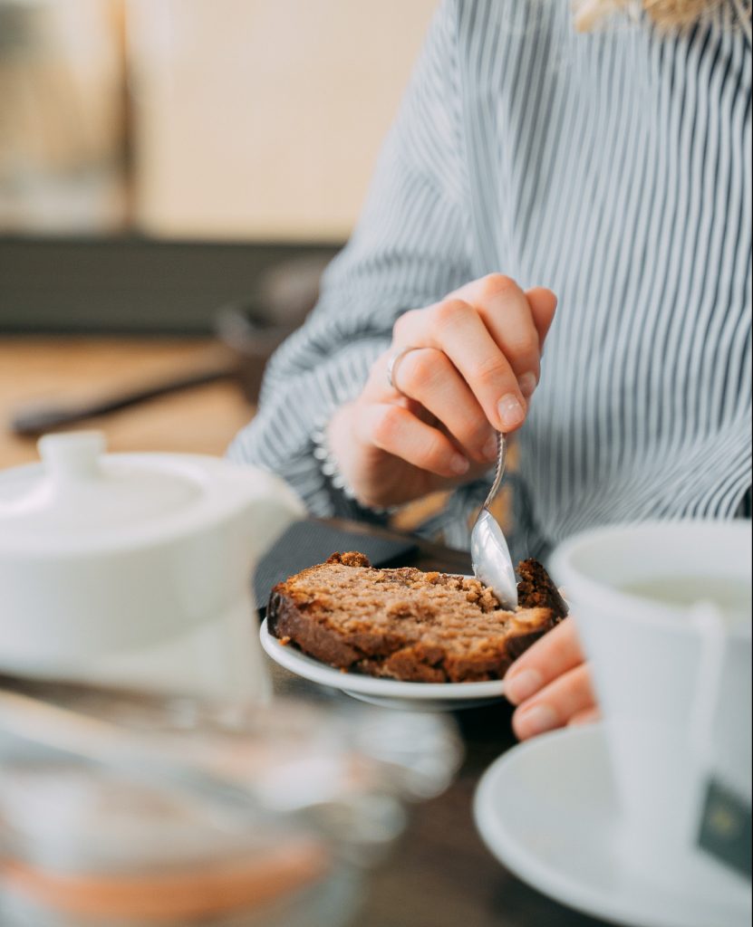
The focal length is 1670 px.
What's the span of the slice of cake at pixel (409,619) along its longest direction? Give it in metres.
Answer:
0.118 m
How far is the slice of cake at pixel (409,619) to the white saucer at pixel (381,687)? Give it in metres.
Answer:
0.042 m
